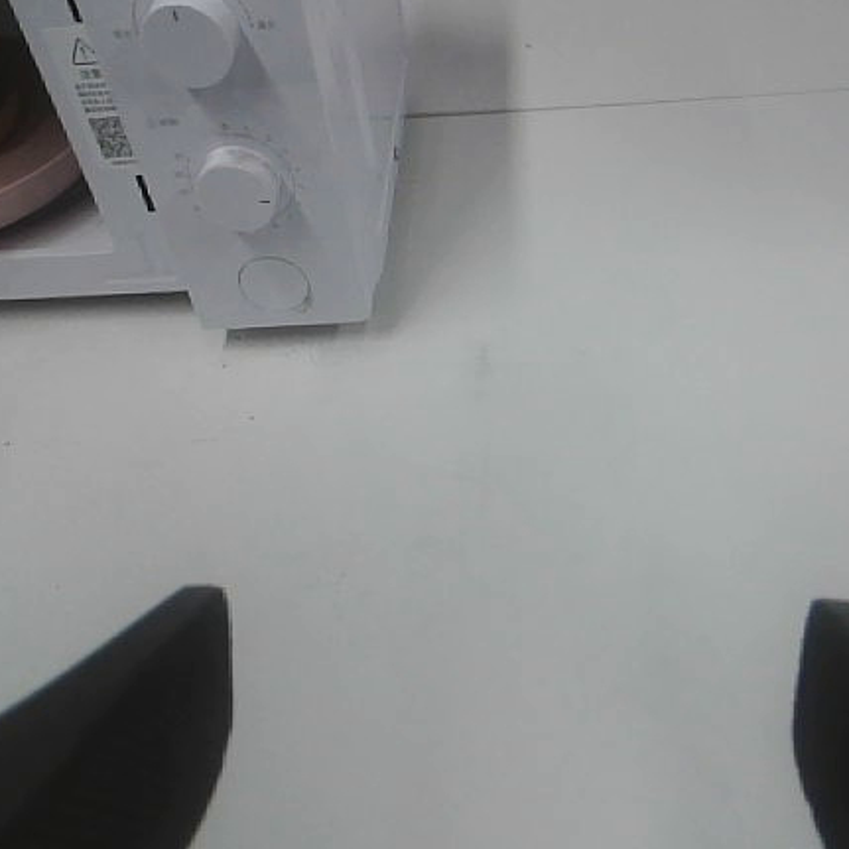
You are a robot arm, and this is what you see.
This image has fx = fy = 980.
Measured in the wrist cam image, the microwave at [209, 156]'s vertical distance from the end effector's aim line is 1.8 cm up.
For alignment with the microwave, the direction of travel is left.
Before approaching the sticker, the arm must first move 17.8 cm to the left and 6.0 cm up.
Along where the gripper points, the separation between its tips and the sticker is 34.0 cm.
